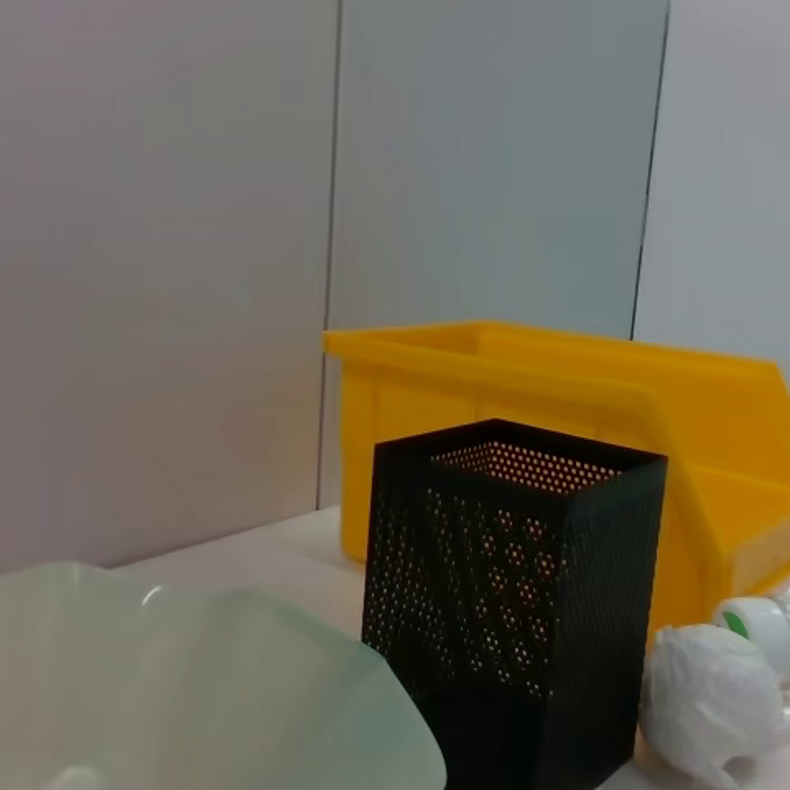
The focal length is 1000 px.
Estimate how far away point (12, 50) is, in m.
0.411
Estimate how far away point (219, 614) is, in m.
0.334
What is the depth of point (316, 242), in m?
0.565
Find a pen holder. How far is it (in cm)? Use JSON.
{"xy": [511, 611], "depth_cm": 29.5}
